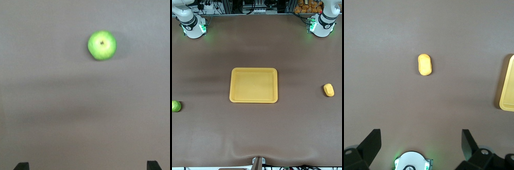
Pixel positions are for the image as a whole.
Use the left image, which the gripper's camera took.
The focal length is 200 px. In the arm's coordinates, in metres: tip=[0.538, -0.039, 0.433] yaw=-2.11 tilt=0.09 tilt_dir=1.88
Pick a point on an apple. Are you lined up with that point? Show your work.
Apple: at (101, 45)
Where the gripper would land: (105, 86)
Offset right in the picture ≈ -0.005 m
Offset up in the picture ≈ 0.116 m
Picture right, in the arm's axes = (cos(yaw), sin(yaw)) = (cos(-2.11), sin(-2.11)) = (-0.513, -0.858)
Picture up, in the arm's axes = (-sin(yaw), cos(yaw)) = (0.858, -0.513)
Move = offset right × picture right + offset up × picture up = -0.005 × (-0.513, -0.858) + 0.116 × (0.858, -0.513) = (0.102, -0.055) m
New position = tip + move = (0.538, -0.039) + (0.102, -0.055) = (0.640, -0.094) m
Distance to move = √(0.102² + (-0.055)²) = 0.116 m
Lined up (within 0.02 m)? 0.116 ≥ 0.02, so no
